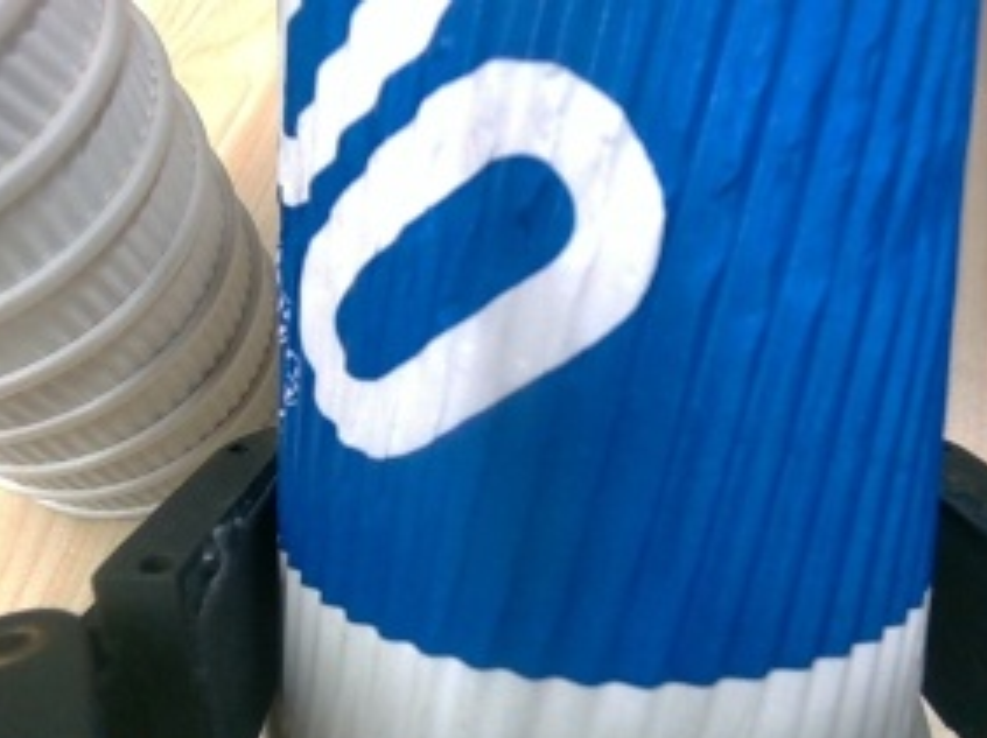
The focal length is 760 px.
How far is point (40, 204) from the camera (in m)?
0.099
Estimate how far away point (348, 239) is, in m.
0.055
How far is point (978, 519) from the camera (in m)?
0.070
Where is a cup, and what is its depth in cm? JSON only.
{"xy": [624, 369], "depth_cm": 4.9}
